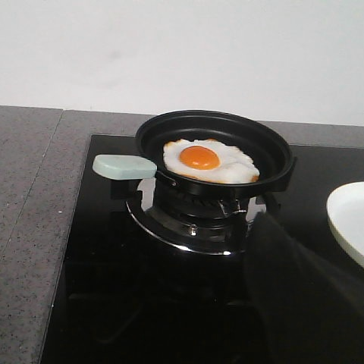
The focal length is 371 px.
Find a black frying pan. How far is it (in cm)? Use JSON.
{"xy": [239, 130], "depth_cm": 46.2}
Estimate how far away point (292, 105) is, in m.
0.670
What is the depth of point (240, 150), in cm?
42.0
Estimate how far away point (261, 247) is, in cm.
9.9
